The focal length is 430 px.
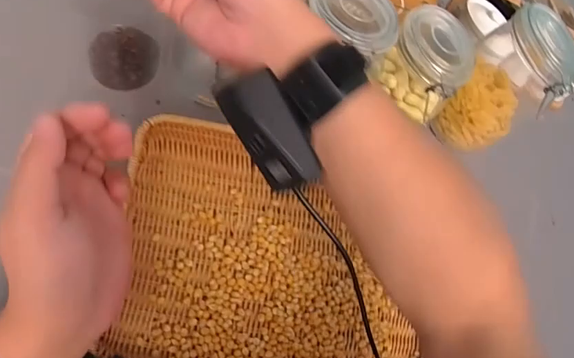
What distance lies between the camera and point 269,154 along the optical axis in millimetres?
232

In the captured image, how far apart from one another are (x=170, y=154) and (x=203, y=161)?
0.114 ft

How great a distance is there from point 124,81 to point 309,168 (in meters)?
0.27

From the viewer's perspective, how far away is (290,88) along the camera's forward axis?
24.0 cm

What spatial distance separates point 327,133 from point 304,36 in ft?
0.19

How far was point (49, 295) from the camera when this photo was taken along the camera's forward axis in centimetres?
17.2

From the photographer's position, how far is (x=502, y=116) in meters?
0.49

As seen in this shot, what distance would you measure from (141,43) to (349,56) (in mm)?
285

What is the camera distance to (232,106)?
8.56 inches

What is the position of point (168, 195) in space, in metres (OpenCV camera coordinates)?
(-0.115, 0.016, 0.400)

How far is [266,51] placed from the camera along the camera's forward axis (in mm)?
245

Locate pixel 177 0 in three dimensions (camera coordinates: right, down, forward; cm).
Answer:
(-7.1, -12.4, 26.8)

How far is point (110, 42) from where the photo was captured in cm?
41.1

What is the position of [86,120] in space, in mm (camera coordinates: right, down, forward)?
(-102, -30, 200)

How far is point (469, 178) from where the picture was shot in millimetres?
235

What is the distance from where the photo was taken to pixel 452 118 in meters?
0.50
